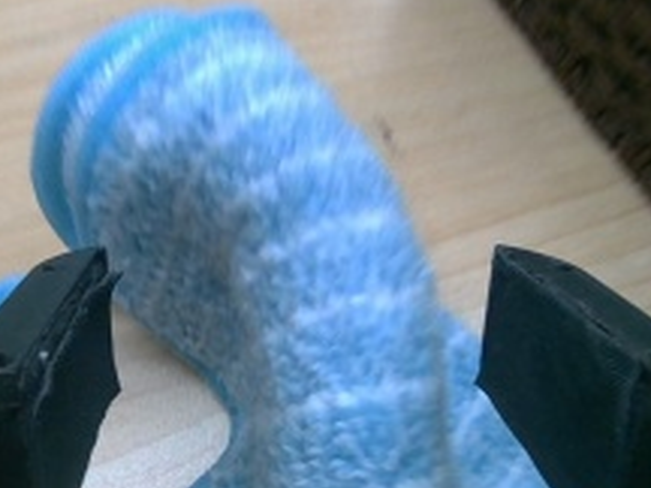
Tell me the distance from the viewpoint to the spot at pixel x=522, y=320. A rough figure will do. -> about 4 inches
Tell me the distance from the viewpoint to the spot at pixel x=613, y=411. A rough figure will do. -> about 3 inches
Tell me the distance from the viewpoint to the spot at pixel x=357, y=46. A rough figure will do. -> about 9 inches
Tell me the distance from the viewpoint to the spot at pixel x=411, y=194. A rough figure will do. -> about 8 inches
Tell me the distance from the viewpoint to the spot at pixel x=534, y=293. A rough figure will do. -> about 4 inches
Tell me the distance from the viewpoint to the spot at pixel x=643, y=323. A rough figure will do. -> about 3 inches
